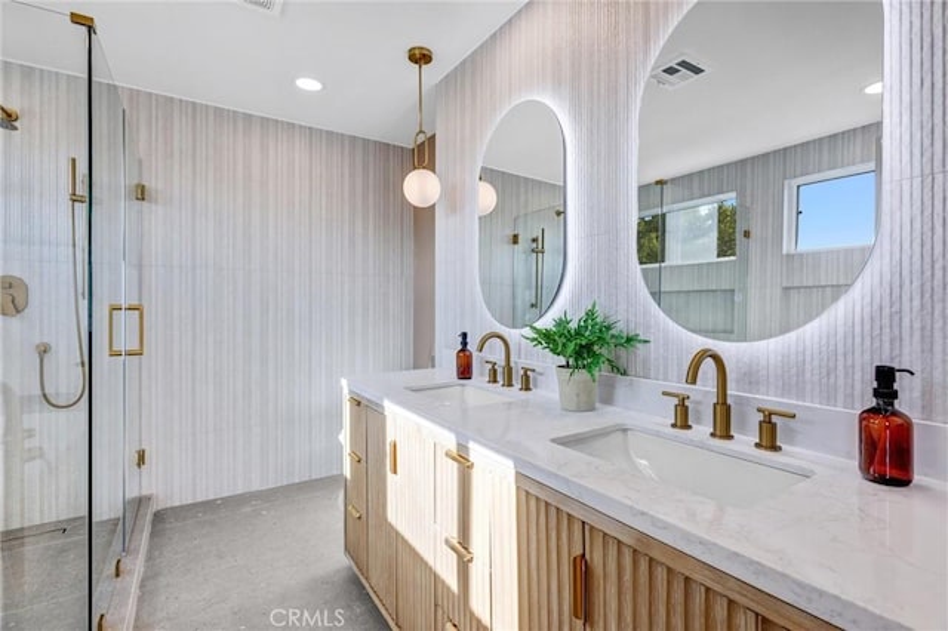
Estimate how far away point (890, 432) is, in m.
0.797
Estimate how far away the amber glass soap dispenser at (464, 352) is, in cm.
206.6
